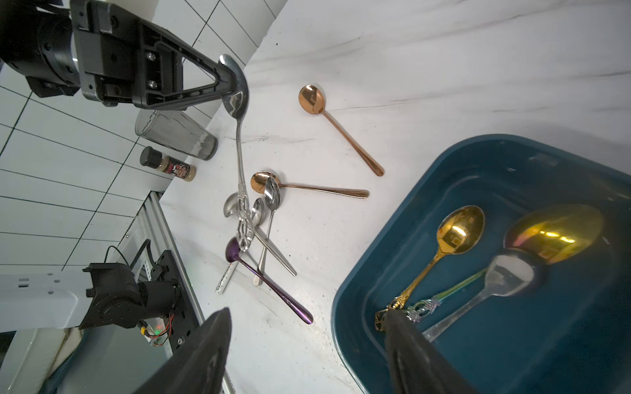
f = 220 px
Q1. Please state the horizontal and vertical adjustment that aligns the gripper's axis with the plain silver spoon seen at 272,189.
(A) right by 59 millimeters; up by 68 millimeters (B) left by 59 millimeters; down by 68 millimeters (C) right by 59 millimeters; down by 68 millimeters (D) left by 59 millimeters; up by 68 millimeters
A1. B

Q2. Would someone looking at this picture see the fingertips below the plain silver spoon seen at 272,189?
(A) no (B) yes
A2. B

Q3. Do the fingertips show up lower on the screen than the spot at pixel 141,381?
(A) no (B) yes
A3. A

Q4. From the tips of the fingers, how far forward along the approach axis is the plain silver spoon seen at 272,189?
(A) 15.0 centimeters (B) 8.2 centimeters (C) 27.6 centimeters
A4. C

